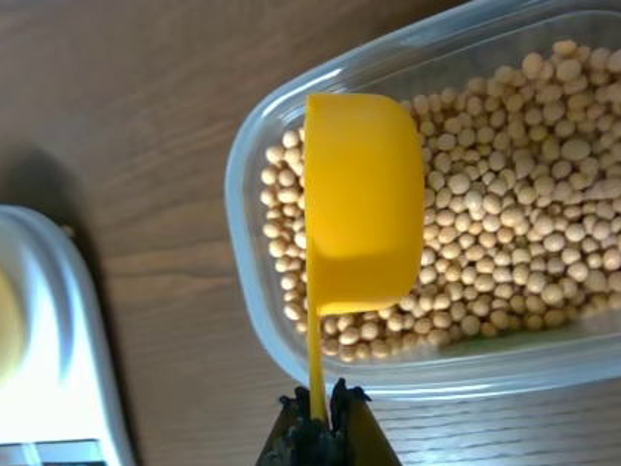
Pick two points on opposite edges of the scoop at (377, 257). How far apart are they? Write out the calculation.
Actual span ≈ 2.8 cm
Opposite edges: (306, 257), (419, 257)
Span in the image = 419 − 306 = 113 px
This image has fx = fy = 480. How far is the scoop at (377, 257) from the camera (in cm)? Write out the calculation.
Distance from the camera = focal length × actual span / span in the image = 480 × 2.8 / 113 = 11.9 cm
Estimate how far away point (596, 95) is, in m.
0.16
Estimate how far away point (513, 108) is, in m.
0.17
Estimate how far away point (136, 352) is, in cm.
30.4
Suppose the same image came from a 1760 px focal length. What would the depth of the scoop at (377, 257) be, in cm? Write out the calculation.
Distance from the camera = focal length × actual span / span in the image = 1760 × 2.8 / 113 = 43.6 cm
